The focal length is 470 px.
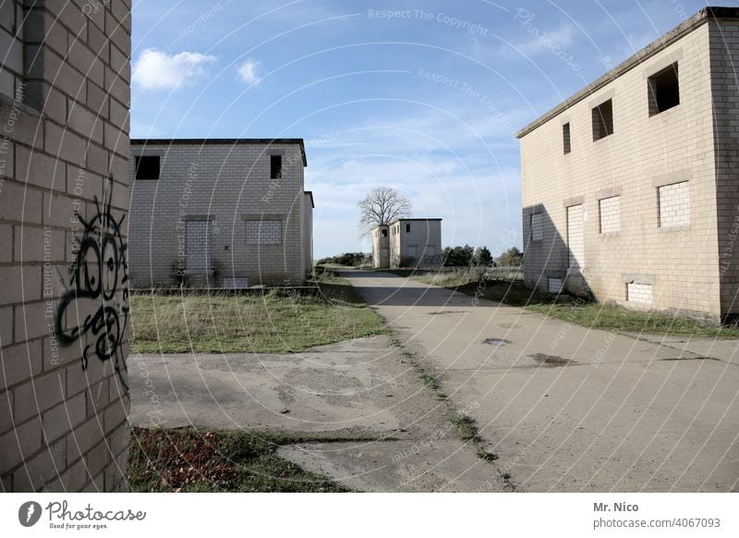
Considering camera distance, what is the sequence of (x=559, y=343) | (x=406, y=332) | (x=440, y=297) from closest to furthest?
1. (x=559, y=343)
2. (x=406, y=332)
3. (x=440, y=297)

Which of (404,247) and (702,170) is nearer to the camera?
(702,170)

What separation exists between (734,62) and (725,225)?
11.5ft

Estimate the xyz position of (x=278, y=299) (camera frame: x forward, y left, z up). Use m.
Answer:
(15.93, 3.08, -1.02)

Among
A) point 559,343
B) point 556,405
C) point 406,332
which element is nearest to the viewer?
point 556,405

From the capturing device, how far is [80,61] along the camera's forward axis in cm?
285

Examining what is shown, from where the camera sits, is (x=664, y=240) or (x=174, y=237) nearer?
(x=664, y=240)

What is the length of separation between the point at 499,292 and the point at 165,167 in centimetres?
1428

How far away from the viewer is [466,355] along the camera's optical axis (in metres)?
7.88

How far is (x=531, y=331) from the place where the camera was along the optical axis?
405 inches

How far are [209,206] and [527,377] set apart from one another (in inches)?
612

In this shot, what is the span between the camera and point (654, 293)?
12.0 meters

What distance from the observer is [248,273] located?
18688 mm

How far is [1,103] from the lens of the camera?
2.14m

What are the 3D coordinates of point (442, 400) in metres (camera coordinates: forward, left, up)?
(5.35, -0.82, -1.50)

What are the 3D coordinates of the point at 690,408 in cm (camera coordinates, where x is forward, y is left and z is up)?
(494, -336, -146)

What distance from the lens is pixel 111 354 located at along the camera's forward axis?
3166mm

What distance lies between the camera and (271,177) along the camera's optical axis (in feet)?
61.4

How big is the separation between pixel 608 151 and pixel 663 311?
16.5ft

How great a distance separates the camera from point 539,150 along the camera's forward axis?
18.3 metres

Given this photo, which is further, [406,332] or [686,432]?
[406,332]

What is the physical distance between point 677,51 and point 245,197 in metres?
14.5

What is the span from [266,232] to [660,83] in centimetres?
1391
